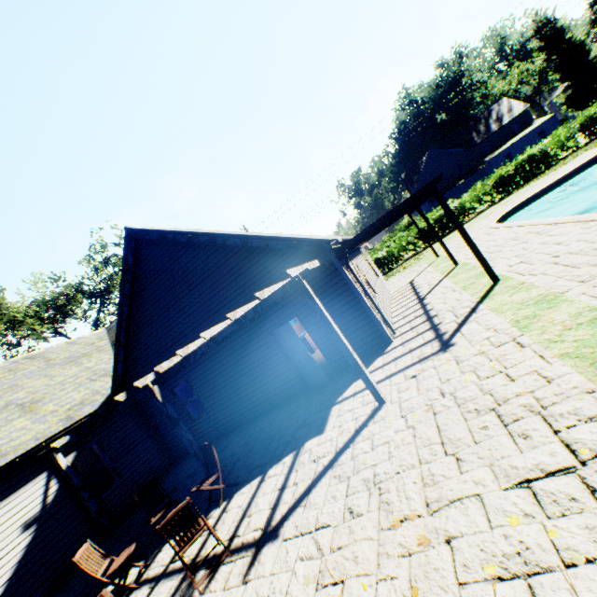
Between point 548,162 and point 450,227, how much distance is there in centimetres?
750

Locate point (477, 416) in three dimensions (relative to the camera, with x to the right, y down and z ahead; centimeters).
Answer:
(238, 157, 398)

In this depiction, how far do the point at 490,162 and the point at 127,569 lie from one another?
6142cm

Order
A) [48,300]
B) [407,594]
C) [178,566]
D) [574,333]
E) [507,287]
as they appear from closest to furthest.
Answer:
1. [407,594]
2. [574,333]
3. [178,566]
4. [507,287]
5. [48,300]

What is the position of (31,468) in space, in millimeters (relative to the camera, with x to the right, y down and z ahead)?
(-7708, 4910, 8609)

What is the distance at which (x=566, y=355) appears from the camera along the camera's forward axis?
3971mm

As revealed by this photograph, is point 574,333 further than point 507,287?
No

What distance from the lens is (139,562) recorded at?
6.23 m

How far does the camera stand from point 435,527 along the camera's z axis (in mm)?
2977

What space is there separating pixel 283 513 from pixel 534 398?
3947 millimetres

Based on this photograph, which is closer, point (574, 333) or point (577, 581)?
point (577, 581)

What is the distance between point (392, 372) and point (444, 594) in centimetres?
461

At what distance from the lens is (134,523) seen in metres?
8.49

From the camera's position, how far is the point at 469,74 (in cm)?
6288

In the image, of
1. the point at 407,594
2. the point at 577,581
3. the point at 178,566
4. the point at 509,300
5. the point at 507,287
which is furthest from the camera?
the point at 507,287

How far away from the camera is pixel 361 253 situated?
15.7 m

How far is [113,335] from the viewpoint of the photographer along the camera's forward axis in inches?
664

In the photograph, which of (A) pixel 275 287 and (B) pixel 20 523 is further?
(B) pixel 20 523

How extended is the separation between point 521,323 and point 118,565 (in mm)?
8434

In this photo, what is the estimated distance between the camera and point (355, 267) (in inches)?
459

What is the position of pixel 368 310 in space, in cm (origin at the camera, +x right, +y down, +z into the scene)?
(206, 34, 874)

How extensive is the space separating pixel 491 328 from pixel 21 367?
17.8 meters

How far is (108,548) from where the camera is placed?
8.05 metres
